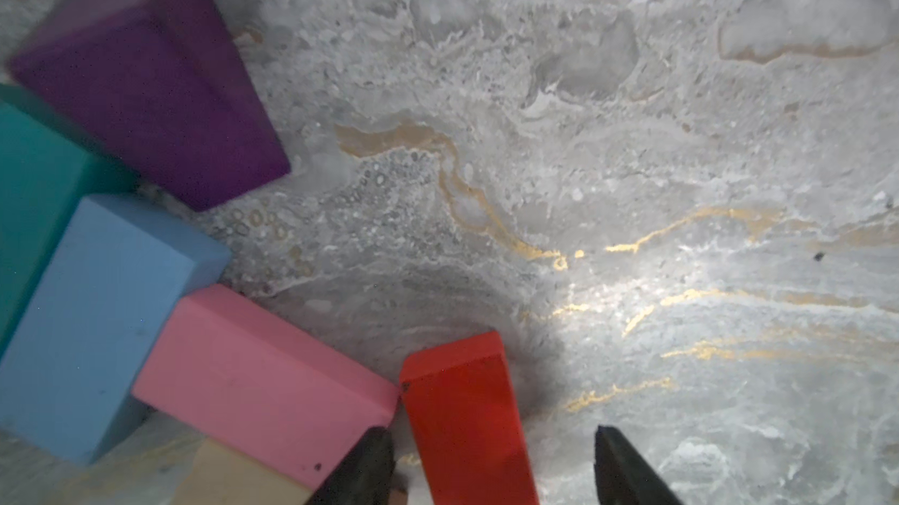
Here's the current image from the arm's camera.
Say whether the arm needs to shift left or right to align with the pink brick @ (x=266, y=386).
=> Left
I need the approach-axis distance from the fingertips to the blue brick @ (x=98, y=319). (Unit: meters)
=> ~0.009m
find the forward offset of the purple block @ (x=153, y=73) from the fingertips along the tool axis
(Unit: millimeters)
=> ~19mm
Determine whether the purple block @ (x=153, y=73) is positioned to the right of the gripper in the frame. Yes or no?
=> No
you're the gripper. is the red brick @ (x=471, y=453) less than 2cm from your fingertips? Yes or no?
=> Yes
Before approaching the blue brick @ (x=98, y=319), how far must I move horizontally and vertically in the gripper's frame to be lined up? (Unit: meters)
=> Left by 0.097m, then up by 0.033m
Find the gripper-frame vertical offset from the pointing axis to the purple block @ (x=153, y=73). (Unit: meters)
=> Up by 0.084m
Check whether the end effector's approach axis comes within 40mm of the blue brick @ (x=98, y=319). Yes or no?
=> No
